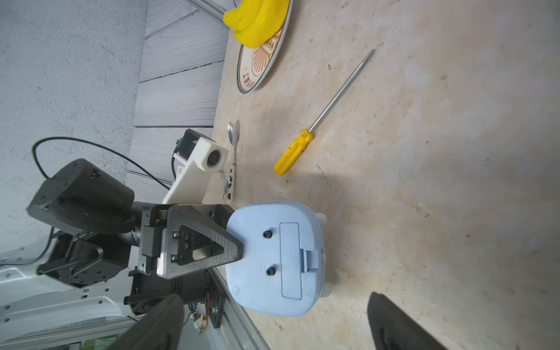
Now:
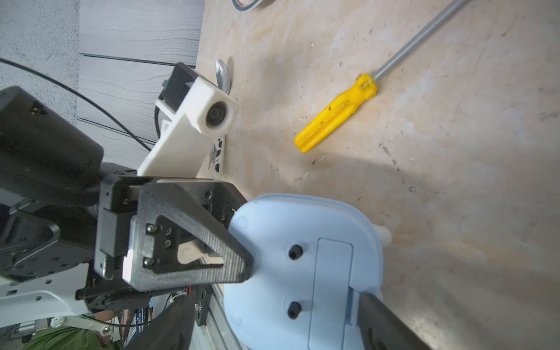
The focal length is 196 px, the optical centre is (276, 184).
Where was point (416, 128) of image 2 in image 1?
[329, 154]
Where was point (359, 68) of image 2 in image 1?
[305, 125]
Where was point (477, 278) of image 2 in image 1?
[356, 224]
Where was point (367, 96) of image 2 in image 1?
[307, 140]
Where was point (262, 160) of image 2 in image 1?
[259, 186]
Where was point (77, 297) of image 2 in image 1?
[125, 303]
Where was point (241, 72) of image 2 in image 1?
[244, 129]
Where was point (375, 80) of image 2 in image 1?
[310, 131]
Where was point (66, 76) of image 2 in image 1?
[123, 142]
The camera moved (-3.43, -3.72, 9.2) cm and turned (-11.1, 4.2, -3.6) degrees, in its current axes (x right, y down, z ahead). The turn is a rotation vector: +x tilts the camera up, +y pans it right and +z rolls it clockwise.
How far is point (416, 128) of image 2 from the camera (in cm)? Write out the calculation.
Match in image 1: (329, 154)
Lens distortion: small
Corrected for the turn = (329, 154) rotated by (11.1, -4.2, 3.6) degrees = (319, 117)
Shift in x = 319 - 416 = -97 px
Pixels from centre = 319 - 276 = 43 px
Depth = (focal length * move right - pixels from centre * move ahead) / shift = (196 * (-3.43) - 43 * 9.2) / (-97) = (-672.28 - 395.6) / (-97) = -1067.88 / (-97) = 11.0 cm
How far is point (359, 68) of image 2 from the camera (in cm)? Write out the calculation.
Match in image 1: (305, 125)
Lens distortion: small, but non-square pixels can throw off triangulation
Depth ≈ 14.0 cm
